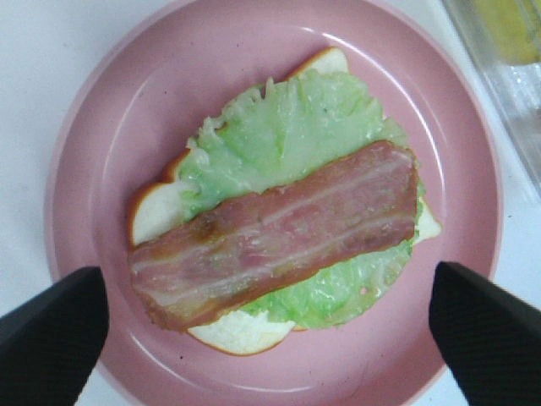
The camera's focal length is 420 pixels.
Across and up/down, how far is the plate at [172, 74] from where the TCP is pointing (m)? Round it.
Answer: 0.04 left, then 0.05 up
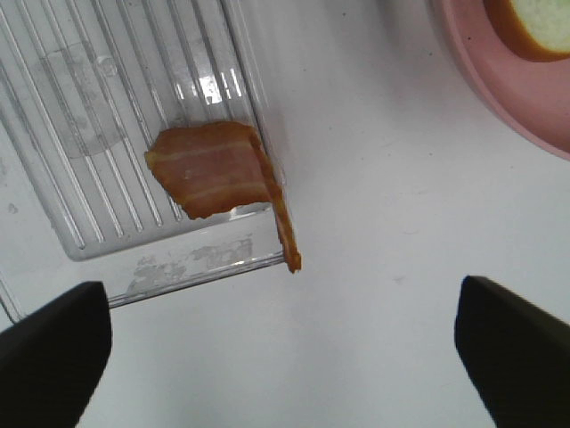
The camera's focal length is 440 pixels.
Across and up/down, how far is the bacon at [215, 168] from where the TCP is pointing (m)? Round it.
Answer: 0.03 left, then 0.00 up
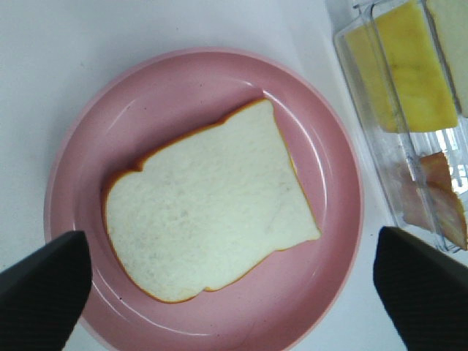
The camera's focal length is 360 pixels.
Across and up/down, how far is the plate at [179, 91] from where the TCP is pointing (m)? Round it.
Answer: 0.03 left, then 0.03 up
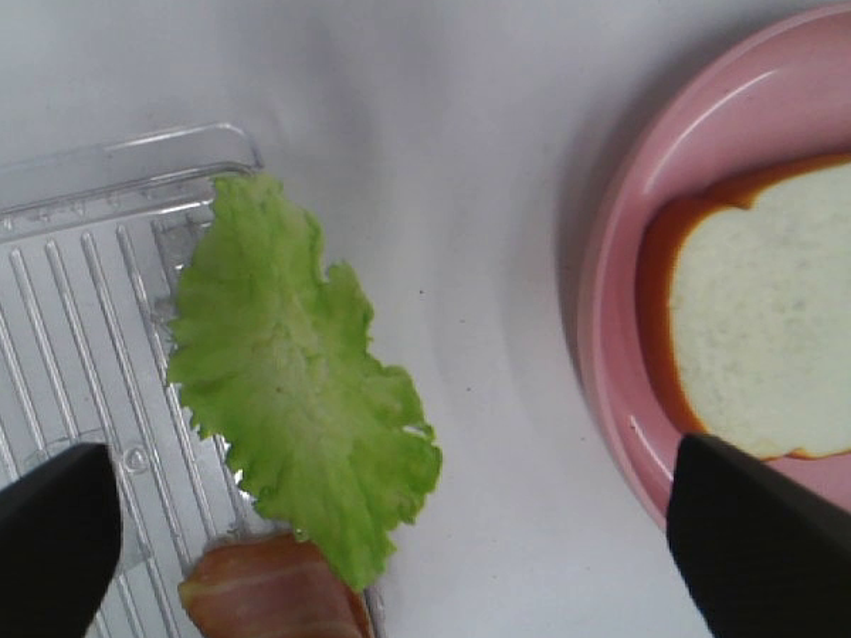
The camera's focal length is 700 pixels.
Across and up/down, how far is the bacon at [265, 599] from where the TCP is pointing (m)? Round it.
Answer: 0.04 left, then 0.11 down
